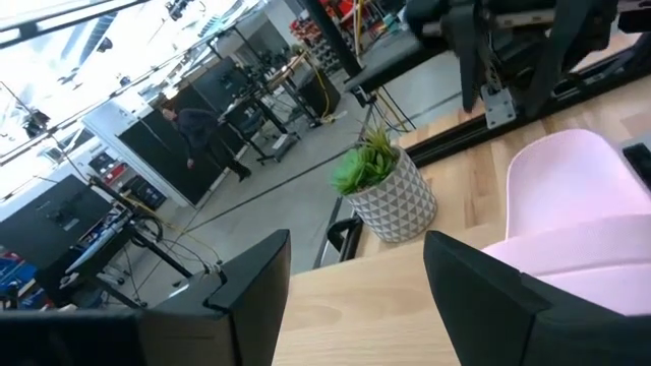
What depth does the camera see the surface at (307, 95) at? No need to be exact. It's 420 centimetres away.
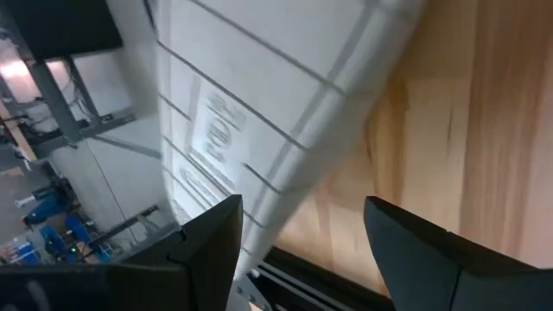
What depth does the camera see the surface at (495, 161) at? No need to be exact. It's 11 centimetres away.
